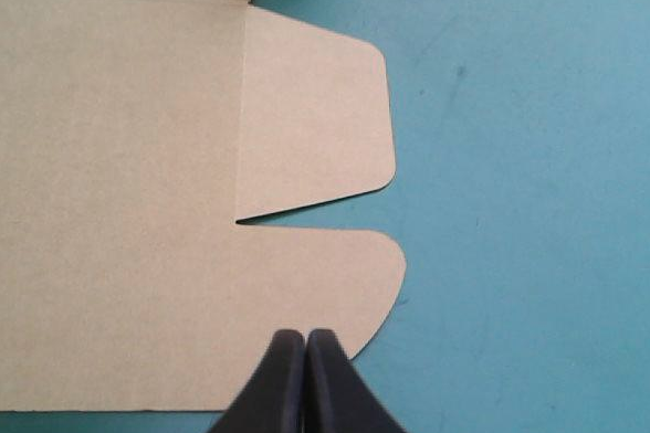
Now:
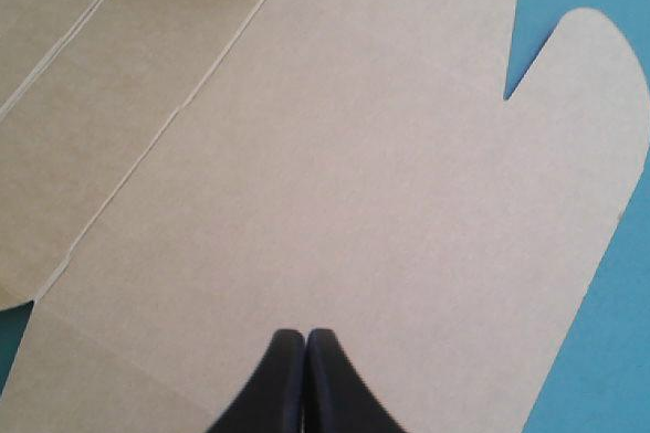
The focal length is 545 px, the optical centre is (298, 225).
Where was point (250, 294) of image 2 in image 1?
[208, 163]
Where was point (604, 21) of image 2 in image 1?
out of view
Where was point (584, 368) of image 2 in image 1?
[536, 165]
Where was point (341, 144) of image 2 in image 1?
[264, 35]
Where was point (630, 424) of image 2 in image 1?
[594, 199]
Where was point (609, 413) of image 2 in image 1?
[572, 195]
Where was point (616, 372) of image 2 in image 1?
[564, 163]
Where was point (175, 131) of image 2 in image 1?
[99, 46]
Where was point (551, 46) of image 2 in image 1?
out of view
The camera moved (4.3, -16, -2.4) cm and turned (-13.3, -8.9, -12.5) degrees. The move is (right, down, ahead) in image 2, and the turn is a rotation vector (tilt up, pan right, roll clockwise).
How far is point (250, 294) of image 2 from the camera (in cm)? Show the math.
Match in image 1: (208, 163)
Lens distortion: small
Corrected for the turn = (208, 163) rotated by (13.3, 8.9, 12.5) degrees = (321, 21)
Parallax in y = 21 − 294 = -273 px
Pixels from centre = 21 − 225 = -204 px
Depth = (focal length × move down − pixels from centre × move ahead) / parallax = (545 × (-16) − (-204) × (-2.4)) / (-273) = (-8720 − 489.6) / (-273) = -9209.6 / (-273) = 33.7 cm
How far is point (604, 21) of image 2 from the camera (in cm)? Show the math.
Match in image 1: out of view, so can't triangulate
Depth by eye ≈ 39.4 cm
